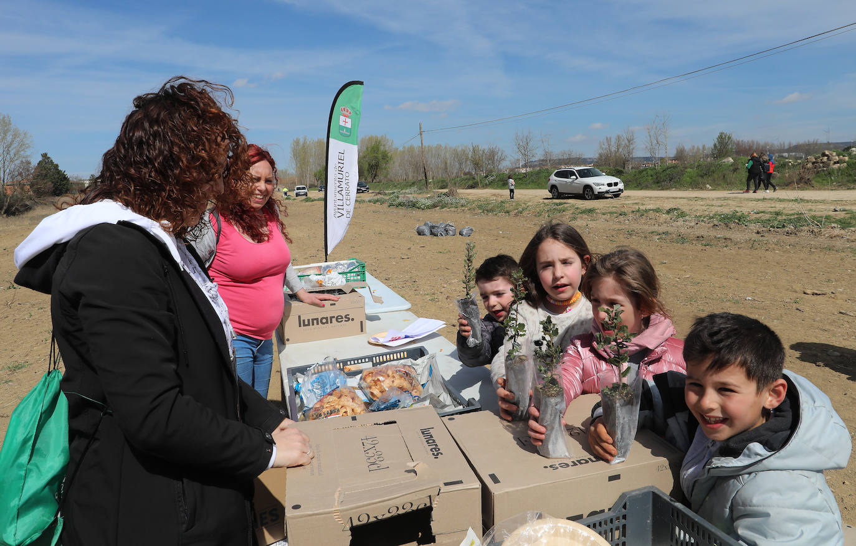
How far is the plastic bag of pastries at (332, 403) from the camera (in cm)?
184.1
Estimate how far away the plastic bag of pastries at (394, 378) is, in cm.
209.6
